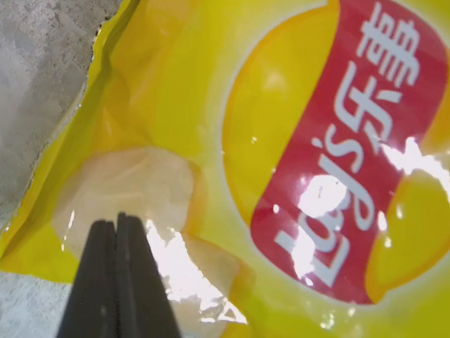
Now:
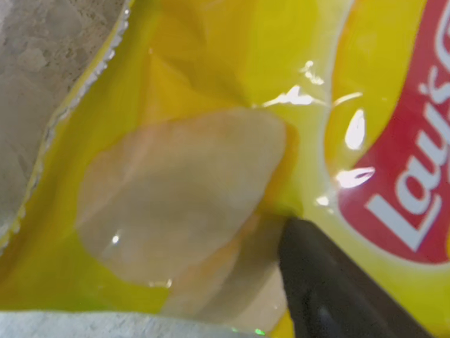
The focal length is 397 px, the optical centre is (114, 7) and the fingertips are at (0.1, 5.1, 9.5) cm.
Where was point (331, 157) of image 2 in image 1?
[236, 192]
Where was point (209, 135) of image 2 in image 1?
[129, 165]
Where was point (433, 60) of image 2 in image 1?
[332, 119]
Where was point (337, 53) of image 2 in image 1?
[227, 111]
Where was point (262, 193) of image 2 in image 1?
[185, 216]
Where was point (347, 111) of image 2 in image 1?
[243, 156]
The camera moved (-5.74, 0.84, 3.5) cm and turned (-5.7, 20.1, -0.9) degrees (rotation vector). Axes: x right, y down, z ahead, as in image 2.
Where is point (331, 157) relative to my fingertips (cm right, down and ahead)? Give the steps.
In image 1: (236, 192)
Lens distortion: small
Corrected for the turn = (236, 192) rotated by (5.7, -20.1, 0.9) degrees = (89, 140)
Disparity in x = 89 - 331 = -242 px
Pixels from centre = 89 - 114 = -25 px
Depth = (focal length * move right - pixels from centre * move ahead) / disparity = (397 * (-5.74) - (-25) * 3.5) / (-242) = (-2278.78 - (-87.5)) / (-242) = -2191.28 / (-242) = 9.1 cm
Right of the camera ~ 5.0 cm
Down from the camera ~ 3.2 cm
From the fingertips = (right, down, depth) - fingertips = (5.0, 3.2, 9.1) - (0.1, 5.1, 9.5) = (4.9, -1.9, -0.4) cm
Would closing now pinch that exact spot? no
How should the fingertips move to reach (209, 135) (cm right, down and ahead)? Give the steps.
In image 1: (129, 165)
Lens distortion: small
Corrected for the turn = (129, 165) rotated by (5.7, -20.1, 0.9) degrees = (-15, 126)
Disparity in x = -15 - 209 = -224 px
Pixels from centre = -15 - 114 = -129 px
Depth = (focal length * move right - pixels from centre * move ahead) / disparity = (397 * (-5.74) - (-129) * 3.5) / (-224) = (-2278.78 - (-451.5)) / (-224) = -1827.28 / (-224) = 8.2 cm
Right of the camera ~ 1.9 cm
Down from the camera ~ 2.4 cm
From the fingertips = (right, down, depth) - fingertips = (1.9, 2.4, 8.2) - (0.1, 5.1, 9.5) = (1.8, -2.7, -1.3) cm
Would closing now pinch that exact spot? no
